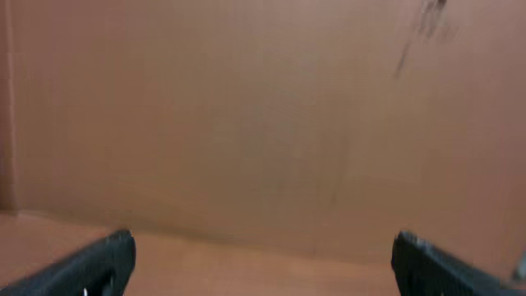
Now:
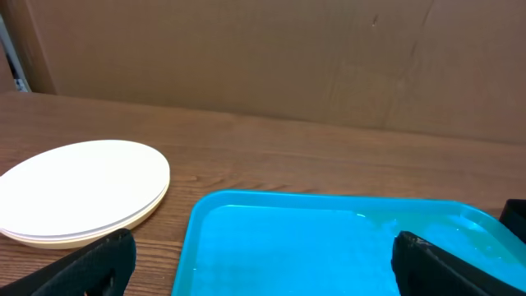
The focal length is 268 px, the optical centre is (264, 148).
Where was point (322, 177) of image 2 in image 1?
out of view
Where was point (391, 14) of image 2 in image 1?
[315, 180]
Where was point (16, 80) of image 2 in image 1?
out of view
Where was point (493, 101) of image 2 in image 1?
hidden
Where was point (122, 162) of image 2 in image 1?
out of view
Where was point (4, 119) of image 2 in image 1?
out of view
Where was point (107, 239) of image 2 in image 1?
on the gripper
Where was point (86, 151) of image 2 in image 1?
out of view
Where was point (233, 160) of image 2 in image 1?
out of view
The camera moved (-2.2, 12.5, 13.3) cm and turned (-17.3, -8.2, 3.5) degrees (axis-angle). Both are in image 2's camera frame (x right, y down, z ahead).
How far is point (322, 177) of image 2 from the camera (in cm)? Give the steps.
Same point in image 1: out of view, so can't triangulate
Depth by eye ≈ 42.7 cm
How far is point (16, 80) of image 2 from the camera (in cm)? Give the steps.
Same point in image 1: out of view, so can't triangulate
Depth by eye ≈ 59.4 cm
